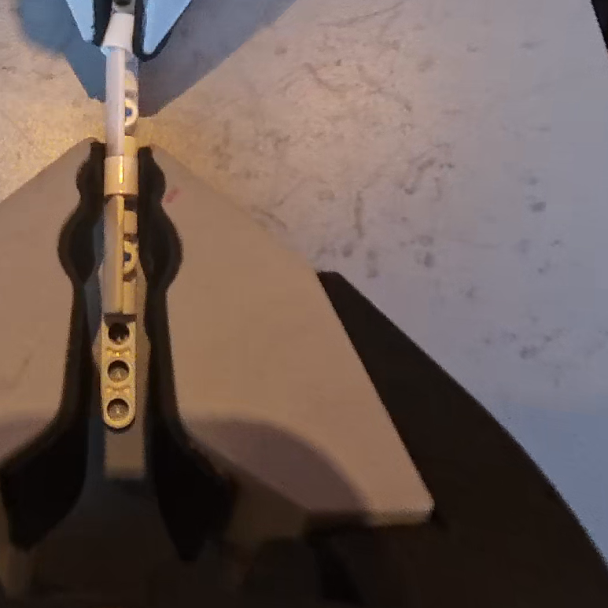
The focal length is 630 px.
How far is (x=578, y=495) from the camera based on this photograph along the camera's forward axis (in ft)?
0.582

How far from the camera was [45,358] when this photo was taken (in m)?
0.077

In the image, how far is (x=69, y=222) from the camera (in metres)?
0.098

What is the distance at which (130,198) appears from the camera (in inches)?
4.98

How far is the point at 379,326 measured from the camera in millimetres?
93

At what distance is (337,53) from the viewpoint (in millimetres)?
164

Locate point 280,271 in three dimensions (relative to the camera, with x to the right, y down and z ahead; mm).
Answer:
(-4, -5, 98)

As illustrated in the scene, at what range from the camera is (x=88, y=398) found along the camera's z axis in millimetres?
142

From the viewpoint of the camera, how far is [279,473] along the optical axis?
0.239 ft

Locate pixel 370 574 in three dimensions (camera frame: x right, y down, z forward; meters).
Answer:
(0.005, 0.024, 0.067)

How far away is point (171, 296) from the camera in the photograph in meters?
0.092
